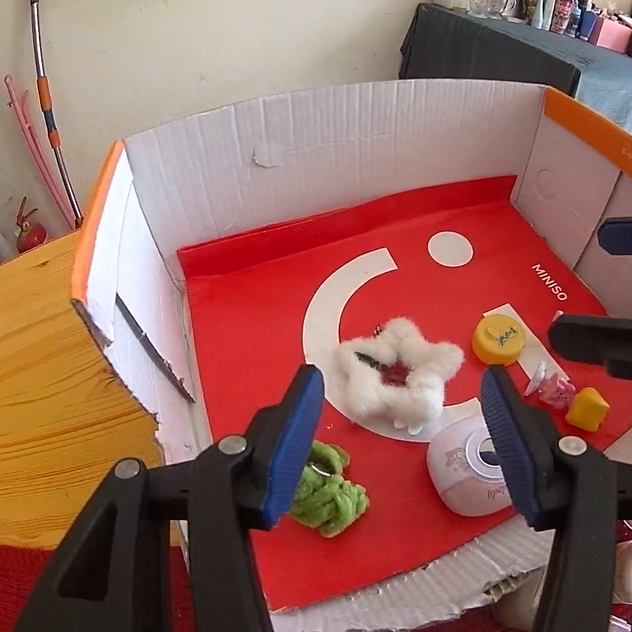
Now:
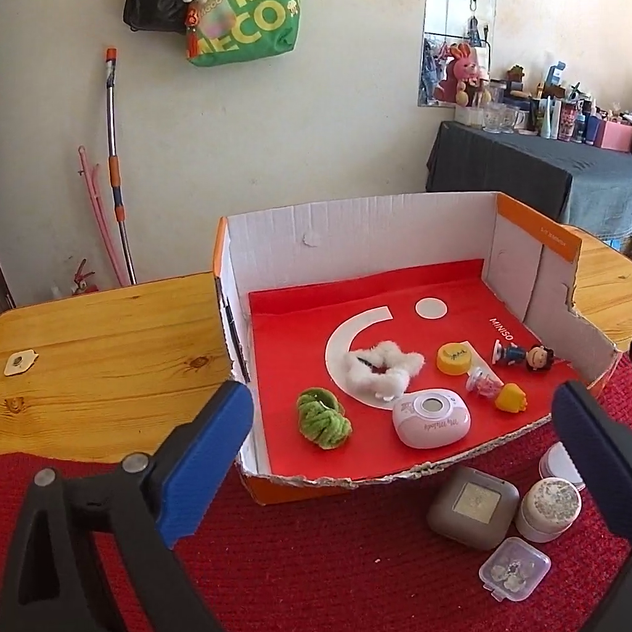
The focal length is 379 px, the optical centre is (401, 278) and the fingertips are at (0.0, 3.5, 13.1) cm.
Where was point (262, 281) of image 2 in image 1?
[195, 230]
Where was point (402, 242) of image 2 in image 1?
[410, 155]
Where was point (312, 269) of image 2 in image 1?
[273, 202]
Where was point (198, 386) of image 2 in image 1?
[121, 414]
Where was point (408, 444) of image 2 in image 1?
[456, 511]
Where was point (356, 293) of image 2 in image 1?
[340, 230]
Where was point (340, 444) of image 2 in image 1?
[351, 524]
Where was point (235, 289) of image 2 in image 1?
[153, 250]
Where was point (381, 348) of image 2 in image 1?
[392, 333]
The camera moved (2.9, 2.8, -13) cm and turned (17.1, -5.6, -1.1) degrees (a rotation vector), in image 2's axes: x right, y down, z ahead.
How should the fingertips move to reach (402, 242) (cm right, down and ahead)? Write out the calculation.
Match in image 1: (410, 155)
Lens distortion: small
Without the rotation = (410, 155) rotated by (-17.1, 5.6, 1.1) degrees = (447, 272)
Shift in x = 447 - 402 = 45 px
Pixels from centre = 447 - 401 = 46 px
Depth = (focal length * move right - pixels from centre * move ahead) / shift = (379 * 2.9 - 46 * (-13)) / 45 = (1099.1 - (-598)) / 45 = 1697.1 / 45 = 37.7 cm
Right of the camera = (x - centre x) * depth / focal length = (402 - 401) * 37.7 / 379 = 0.1 cm
Down from the camera = (y - centre y) * depth / focal length = (242 - 278) * 37.7 / 379 = -3.6 cm
From the fingertips = (right, down, depth) - fingertips = (0.1, -3.6, 37.7) - (0.0, 3.5, 13.1) = (0.1, -7.1, 24.6) cm
Between the fingers? no
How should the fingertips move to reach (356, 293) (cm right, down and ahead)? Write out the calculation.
Match in image 1: (340, 230)
Lens distortion: small
Without the rotation = (340, 230) rotated by (-17.1, 5.6, 1.1) degrees = (377, 343)
Shift in y = 343 - 293 = 50 px
Pixels from centre = 343 - 278 = 65 px
Depth = (focal length * move down - pixels from centre * move ahead) / shift = (379 * 2.8 - 65 * (-13)) / 50 = (1061.2 - (-845)) / 50 = 1906.2 / 50 = 38.1 cm
Right of the camera = (x - centre x) * depth / focal length = (356 - 401) * 38.1 / 379 = -4.5 cm
Down from the camera = (y - centre y) * depth / focal length = (293 - 278) * 38.1 / 379 = 1.5 cm
From the fingertips = (right, down, depth) - fingertips = (-4.5, 1.5, 38.1) - (0.0, 3.5, 13.1) = (-4.5, -2.0, 25.0) cm
Between the fingers? no
